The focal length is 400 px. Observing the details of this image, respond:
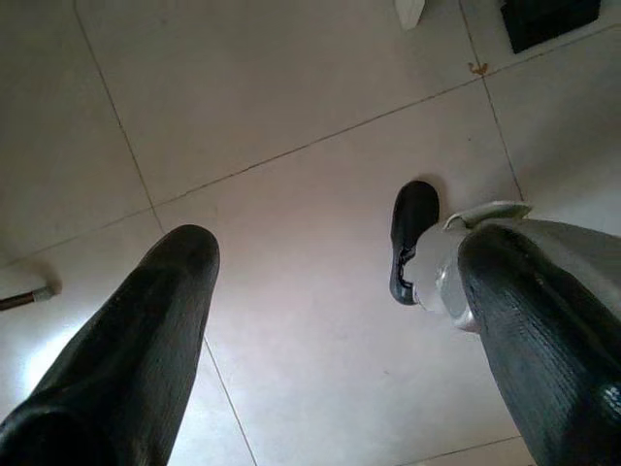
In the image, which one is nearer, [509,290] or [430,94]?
[509,290]

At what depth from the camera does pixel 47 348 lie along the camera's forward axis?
0.74 metres

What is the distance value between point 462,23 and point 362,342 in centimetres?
51.5

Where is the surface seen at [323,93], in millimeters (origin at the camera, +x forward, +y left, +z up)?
(614, -16, 213)

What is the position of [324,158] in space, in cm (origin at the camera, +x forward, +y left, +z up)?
(62.7, -1.7, 11.4)

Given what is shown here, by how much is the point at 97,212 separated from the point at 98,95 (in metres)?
0.20

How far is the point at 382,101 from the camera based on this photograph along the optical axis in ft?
1.99

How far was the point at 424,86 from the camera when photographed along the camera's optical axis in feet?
1.97

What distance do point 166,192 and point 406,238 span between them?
400mm

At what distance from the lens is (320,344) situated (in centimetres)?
66.9

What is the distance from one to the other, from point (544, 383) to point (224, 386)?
71.2 cm

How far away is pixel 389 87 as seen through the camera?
60.4 cm

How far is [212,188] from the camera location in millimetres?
654

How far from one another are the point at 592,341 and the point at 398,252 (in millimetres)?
556

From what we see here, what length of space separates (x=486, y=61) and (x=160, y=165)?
53.7cm

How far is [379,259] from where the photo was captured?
25.09 inches

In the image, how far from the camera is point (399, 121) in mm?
609

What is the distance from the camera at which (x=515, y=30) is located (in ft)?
1.84

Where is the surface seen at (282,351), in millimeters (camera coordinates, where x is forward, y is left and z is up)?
(679, 53, -207)

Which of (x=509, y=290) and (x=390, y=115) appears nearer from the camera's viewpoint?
(x=509, y=290)

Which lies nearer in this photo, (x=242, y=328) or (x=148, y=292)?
(x=148, y=292)
